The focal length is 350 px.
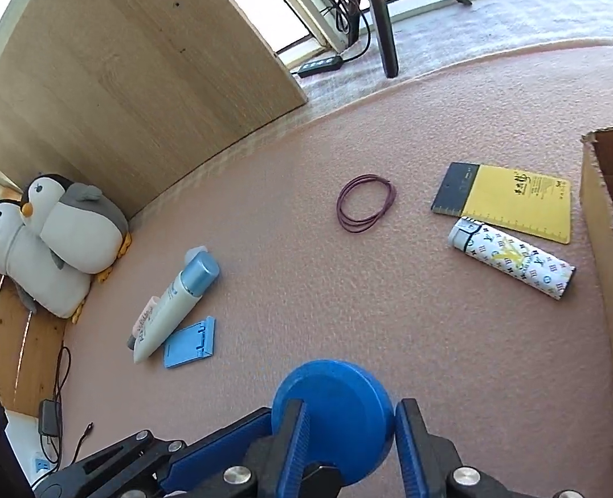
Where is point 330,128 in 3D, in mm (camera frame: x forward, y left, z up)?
(348, -21, 125)

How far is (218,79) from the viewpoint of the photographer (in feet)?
1.273

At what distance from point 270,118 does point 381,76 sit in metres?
0.146

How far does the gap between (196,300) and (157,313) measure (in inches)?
1.86

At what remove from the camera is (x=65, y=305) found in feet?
1.773

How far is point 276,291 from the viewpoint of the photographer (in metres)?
0.281

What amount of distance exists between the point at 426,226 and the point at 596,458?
7.08 inches

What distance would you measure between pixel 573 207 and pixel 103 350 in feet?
1.831

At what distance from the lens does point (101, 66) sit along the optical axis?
1.196 ft

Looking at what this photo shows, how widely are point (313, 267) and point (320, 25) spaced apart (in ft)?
1.139

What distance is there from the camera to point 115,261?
1.763ft

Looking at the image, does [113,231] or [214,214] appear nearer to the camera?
[214,214]

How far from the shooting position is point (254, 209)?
0.352 metres

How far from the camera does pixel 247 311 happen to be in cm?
28.9

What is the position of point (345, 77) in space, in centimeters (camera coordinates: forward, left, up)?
(38.8, -4.0, 21.0)

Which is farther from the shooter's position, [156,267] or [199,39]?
[156,267]

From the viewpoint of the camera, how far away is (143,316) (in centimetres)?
36.3

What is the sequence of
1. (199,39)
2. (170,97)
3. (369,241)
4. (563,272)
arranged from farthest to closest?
(170,97), (199,39), (369,241), (563,272)

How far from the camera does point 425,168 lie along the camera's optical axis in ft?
0.835

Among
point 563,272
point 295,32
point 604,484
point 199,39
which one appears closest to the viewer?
point 604,484

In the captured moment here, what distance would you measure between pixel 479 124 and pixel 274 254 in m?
0.202

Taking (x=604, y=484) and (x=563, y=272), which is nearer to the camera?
(x=604, y=484)

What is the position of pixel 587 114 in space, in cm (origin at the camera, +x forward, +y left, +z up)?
(19.5, -20.7, 12.0)
